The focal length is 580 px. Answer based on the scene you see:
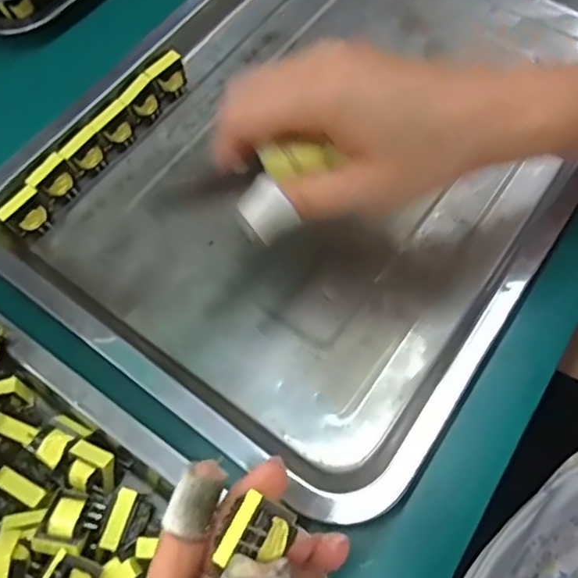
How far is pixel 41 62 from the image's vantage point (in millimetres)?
661

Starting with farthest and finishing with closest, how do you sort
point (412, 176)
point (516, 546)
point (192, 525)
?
point (516, 546) → point (412, 176) → point (192, 525)

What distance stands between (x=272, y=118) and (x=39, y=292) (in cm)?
16.7

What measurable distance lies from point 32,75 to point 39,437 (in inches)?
20.77

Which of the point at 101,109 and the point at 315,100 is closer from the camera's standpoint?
the point at 315,100

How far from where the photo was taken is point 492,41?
1.260 ft

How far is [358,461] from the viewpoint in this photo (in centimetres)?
27.9

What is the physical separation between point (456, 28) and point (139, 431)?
33.5cm

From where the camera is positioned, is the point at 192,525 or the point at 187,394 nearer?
the point at 192,525

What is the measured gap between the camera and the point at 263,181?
0.779ft

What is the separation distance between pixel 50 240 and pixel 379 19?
0.27 metres

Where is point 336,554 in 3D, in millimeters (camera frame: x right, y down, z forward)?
(17, 93, 208)

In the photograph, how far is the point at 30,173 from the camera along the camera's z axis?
0.34m

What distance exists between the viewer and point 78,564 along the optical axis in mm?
247

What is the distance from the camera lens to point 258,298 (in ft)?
1.05

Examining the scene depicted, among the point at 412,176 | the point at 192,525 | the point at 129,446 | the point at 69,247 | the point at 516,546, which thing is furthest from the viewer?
the point at 516,546

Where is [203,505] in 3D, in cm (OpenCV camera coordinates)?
(-2.8, 7.2, 20.3)

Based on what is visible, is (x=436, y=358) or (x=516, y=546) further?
(x=516, y=546)

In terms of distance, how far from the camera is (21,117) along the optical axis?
0.69 metres

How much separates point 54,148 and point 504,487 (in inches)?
18.41

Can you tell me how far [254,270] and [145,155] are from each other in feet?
0.38

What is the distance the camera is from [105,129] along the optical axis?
35.3 cm

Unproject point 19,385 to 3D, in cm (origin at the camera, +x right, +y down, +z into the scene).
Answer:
(-13.1, 4.6, 29.7)
